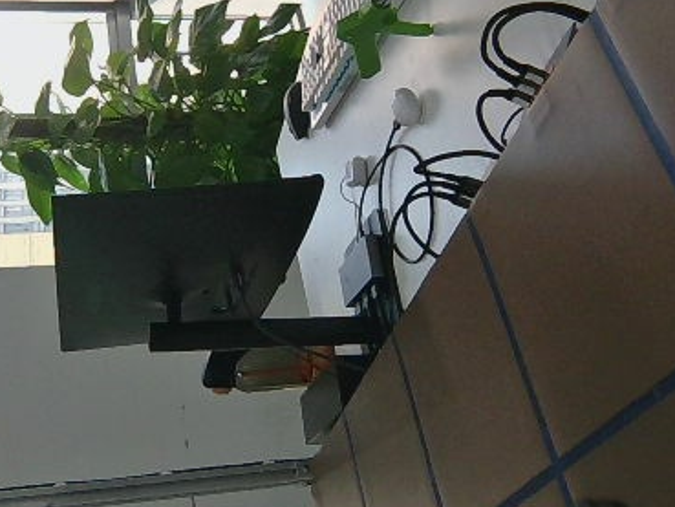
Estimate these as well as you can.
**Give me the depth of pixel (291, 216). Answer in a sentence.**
The distance between the lens and pixel (291, 216) is 3.4 feet.

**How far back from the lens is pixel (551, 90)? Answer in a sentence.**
Judging by eye, pixel (551, 90) is 2.1 feet from the camera.

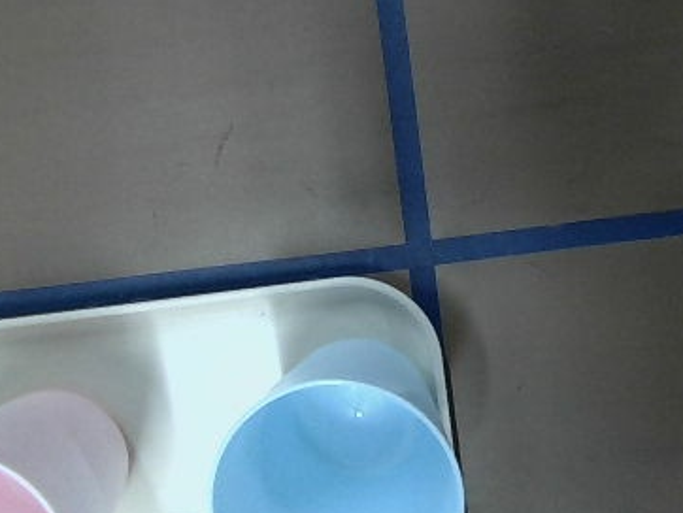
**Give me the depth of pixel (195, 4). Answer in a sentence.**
The distance between the lens and pixel (195, 4) is 1.1 feet.

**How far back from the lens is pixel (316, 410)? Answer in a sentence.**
Judging by eye, pixel (316, 410) is 1.1 feet from the camera.

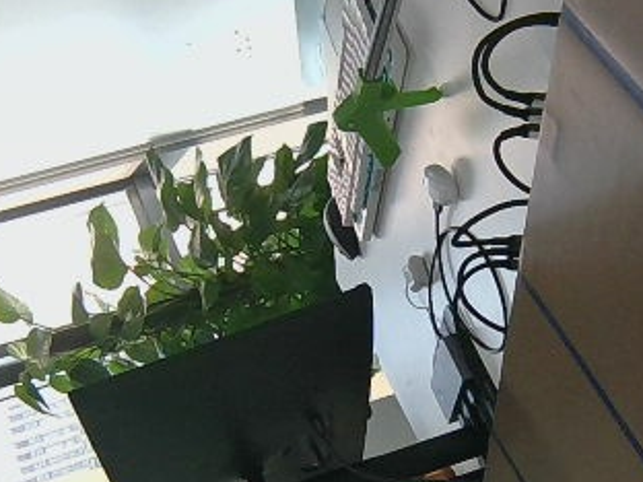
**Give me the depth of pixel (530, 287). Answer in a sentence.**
The distance between the lens and pixel (530, 287) is 2.5 feet.

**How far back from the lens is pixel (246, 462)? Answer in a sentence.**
Judging by eye, pixel (246, 462) is 3.7 feet from the camera.

